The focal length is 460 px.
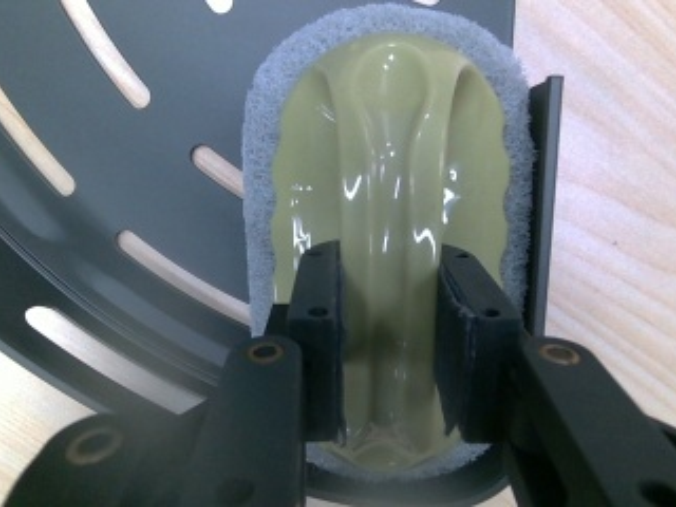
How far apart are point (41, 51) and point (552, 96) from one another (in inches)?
6.19

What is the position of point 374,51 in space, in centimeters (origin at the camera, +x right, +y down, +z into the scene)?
(0.7, -4.0, 9.2)

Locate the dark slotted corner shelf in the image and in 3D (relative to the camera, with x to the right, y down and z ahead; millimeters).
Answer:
(55, 127), at (-95, -42, 154)

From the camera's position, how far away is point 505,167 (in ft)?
0.379

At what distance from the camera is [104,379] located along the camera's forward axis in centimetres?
14.0

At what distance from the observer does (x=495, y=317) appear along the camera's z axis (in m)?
0.076

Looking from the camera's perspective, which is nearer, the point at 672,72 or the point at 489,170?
the point at 489,170

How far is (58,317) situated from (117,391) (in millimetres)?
49

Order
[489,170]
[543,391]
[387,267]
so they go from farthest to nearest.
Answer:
[489,170]
[387,267]
[543,391]

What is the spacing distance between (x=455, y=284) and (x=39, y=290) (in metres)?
0.140

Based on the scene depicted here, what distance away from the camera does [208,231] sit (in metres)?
0.159

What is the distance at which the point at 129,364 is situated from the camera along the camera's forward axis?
171 mm

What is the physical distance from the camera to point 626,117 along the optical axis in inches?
5.76

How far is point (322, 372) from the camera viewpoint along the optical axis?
3.06 inches

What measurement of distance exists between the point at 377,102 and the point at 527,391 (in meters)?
0.059

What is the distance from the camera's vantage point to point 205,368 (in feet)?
0.553

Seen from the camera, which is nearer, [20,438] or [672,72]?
[672,72]

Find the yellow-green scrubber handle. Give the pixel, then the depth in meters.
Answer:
(393, 191), 0.090 meters

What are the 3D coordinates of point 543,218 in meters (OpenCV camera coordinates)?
(0.056, -0.009, 0.123)
